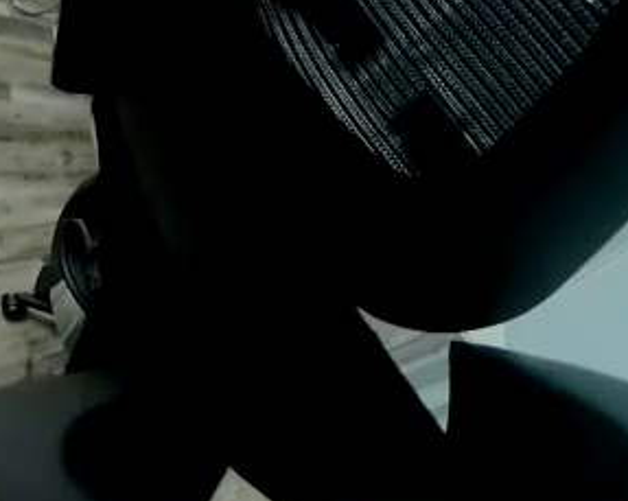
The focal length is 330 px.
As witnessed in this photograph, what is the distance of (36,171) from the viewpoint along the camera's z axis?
0.943 m

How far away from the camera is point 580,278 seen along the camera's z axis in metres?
1.170

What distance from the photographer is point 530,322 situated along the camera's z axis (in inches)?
46.66

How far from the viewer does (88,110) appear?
1.190 meters

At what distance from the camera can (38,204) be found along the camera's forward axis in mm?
921

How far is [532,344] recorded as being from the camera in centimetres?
104.7
